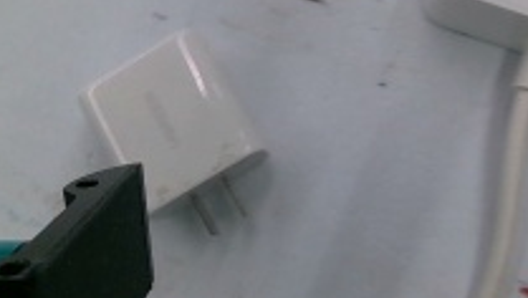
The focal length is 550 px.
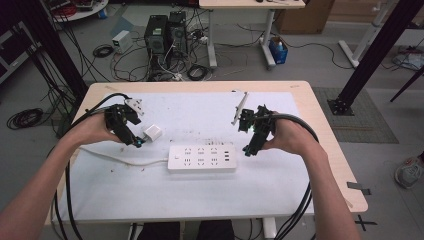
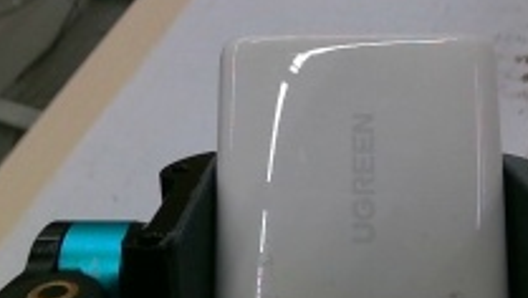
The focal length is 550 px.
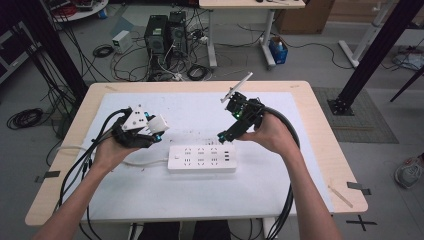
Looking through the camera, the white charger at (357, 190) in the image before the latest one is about eighty millimetres away.
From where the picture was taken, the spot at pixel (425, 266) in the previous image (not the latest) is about seventy-eight millimetres away.
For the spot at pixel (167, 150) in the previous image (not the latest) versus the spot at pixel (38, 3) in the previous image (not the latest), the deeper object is the spot at pixel (38, 3) in the previous image (not the latest).
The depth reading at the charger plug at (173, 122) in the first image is one hundred eighty-three millimetres.
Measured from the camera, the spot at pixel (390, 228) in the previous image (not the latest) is seventy-nine millimetres away.
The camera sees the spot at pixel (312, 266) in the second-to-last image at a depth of seventy-nine millimetres.
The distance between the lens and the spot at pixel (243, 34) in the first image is two hundred eleven millimetres.
